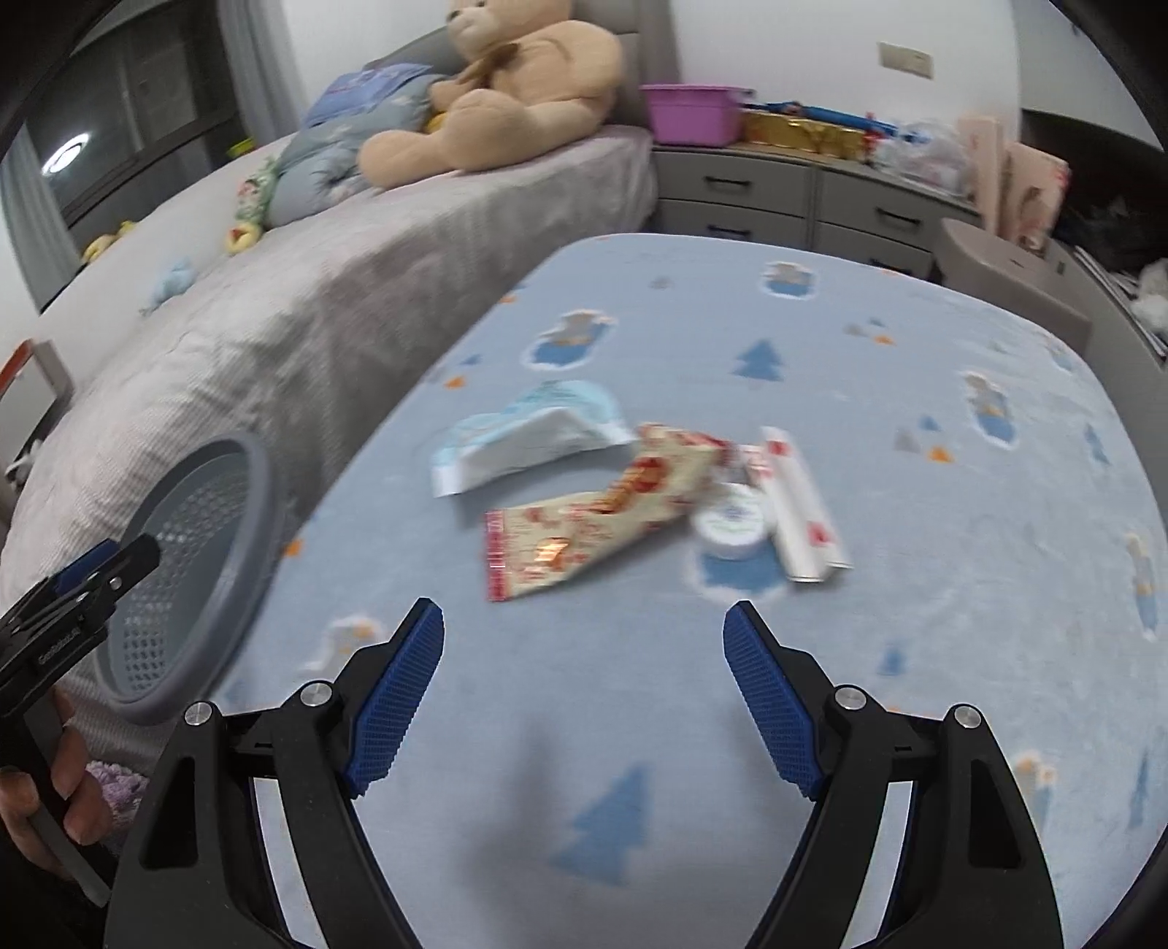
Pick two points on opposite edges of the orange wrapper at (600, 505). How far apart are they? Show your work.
Actual size ≈ 12.7 cm
Endpoints: (488, 569), (717, 439)
Size in the image = √((717 - 488)² + (569 - 439)²) = 263 px
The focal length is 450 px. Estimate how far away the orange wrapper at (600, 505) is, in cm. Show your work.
Distance from the camera = focal length × actual size / size in the image = 450 × 12.7 / 263 = 21.7 cm
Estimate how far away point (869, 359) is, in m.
0.285
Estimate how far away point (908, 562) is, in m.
0.184
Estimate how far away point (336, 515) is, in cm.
26.0
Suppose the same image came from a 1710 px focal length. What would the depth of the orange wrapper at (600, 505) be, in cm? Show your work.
Distance from the camera = focal length × actual size / size in the image = 1710 × 12.7 / 263 = 82.6 cm
